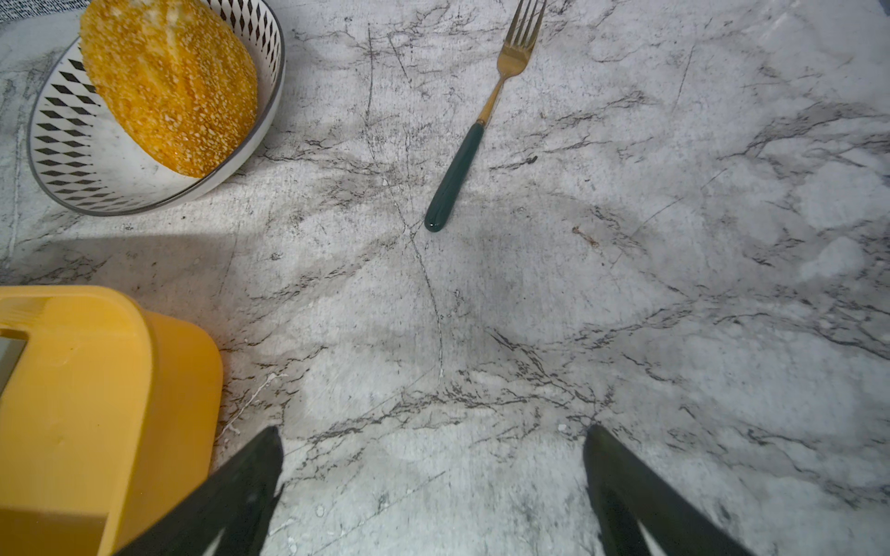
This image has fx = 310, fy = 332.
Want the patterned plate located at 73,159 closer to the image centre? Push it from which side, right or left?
Left.
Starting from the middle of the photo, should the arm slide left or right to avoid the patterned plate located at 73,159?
Right.
